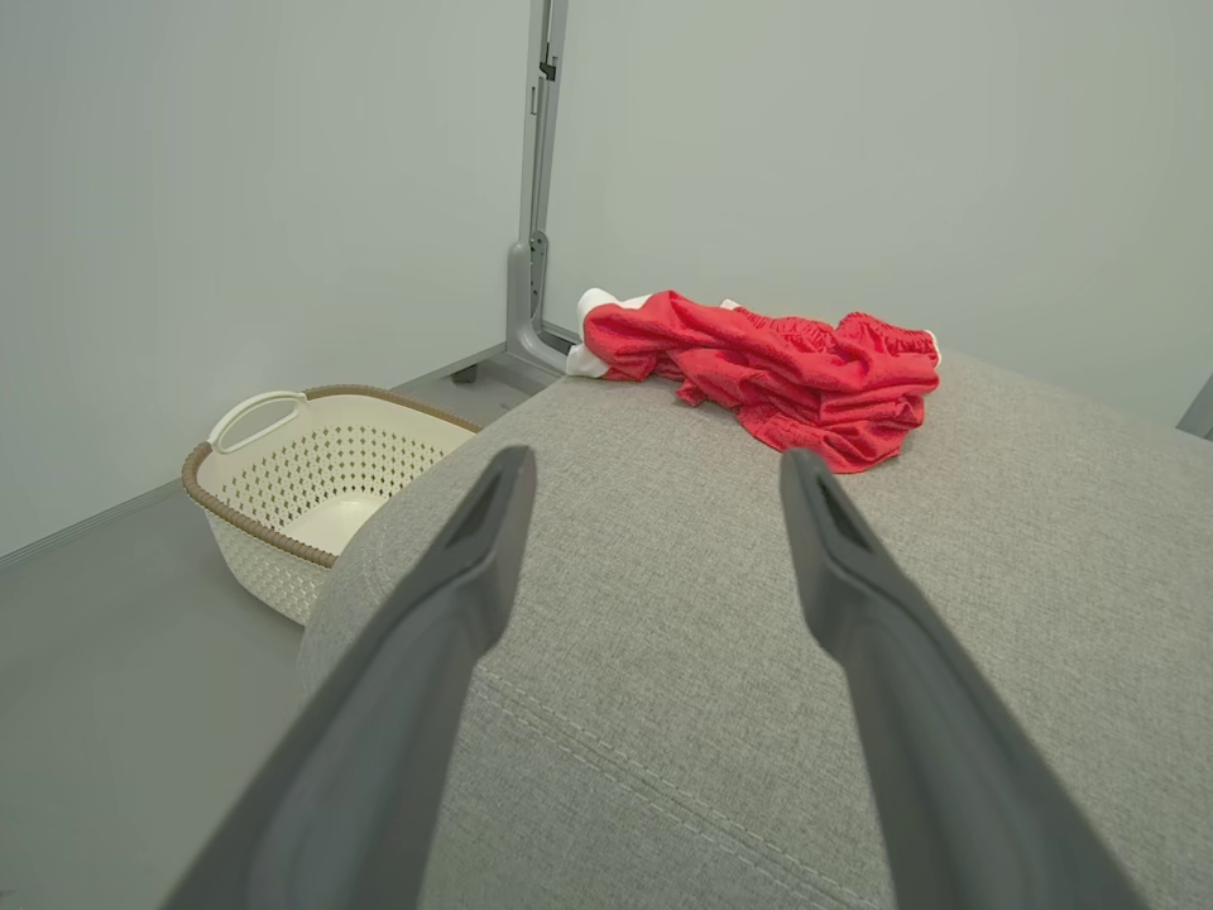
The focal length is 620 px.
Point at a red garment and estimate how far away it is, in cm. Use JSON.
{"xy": [825, 387], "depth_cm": 34.2}
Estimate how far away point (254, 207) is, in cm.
60.0
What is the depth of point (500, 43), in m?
0.80
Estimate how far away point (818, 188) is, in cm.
83.7
